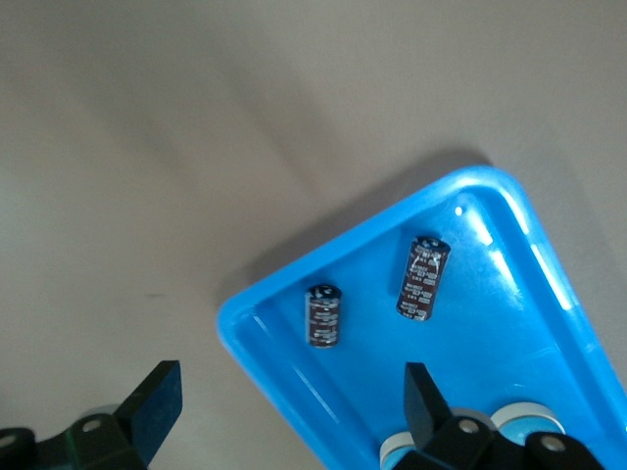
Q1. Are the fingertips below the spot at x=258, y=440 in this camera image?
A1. No.

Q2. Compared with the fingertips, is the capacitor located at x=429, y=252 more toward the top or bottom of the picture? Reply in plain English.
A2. The capacitor located at x=429, y=252 is nearer the top of the picture than the fingertips.

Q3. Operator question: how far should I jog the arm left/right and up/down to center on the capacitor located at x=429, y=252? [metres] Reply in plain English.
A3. The gripper is lined up with the capacitor located at x=429, y=252 once it moves 0.094 metres right and 0.042 metres up.

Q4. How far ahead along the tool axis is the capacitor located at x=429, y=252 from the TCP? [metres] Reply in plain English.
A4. Along the tool axis, the capacitor located at x=429, y=252 sits beyond the tool tip by 0.123 metres.

